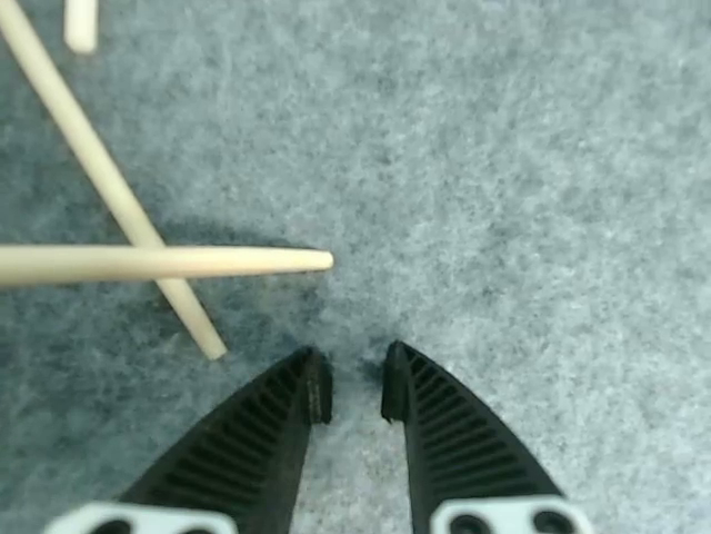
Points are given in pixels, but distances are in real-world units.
how far between the spot at pixel (301,386) and the spot at pixel (508,333)
No need to be exact. Use a full sentence.
Answer:
The spot at pixel (301,386) and the spot at pixel (508,333) are 50 millimeters apart.
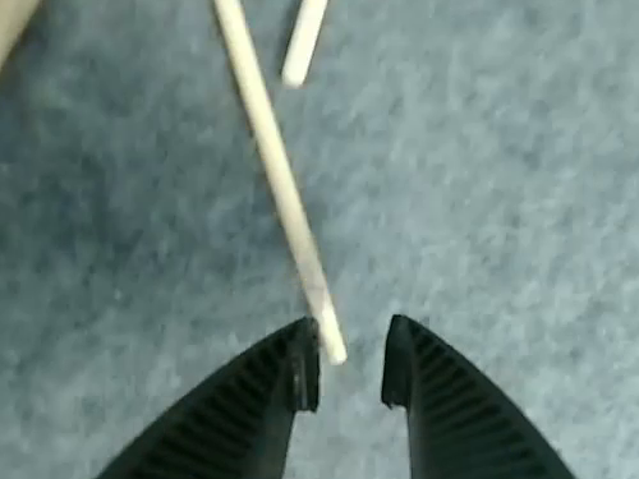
how far between the spot at pixel (407,468) and the spot at pixel (206,394)
No need to be exact. Use a full sentence.
Answer:
The spot at pixel (407,468) and the spot at pixel (206,394) are 75 millimeters apart.
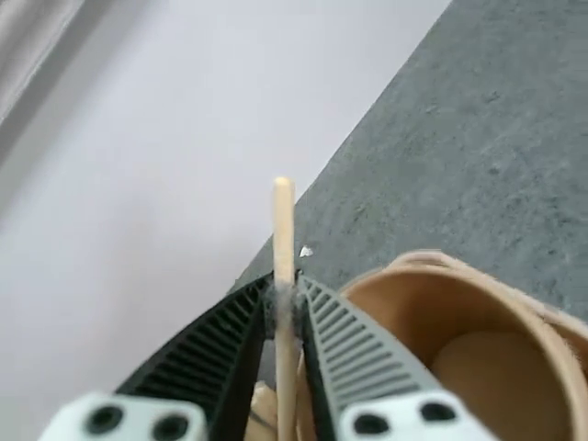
how far between the spot at pixel (51,268) and the spot at pixel (470,84)
No need to be exact. Use a full sentence.
Answer:
The spot at pixel (51,268) and the spot at pixel (470,84) are 382 millimeters apart.
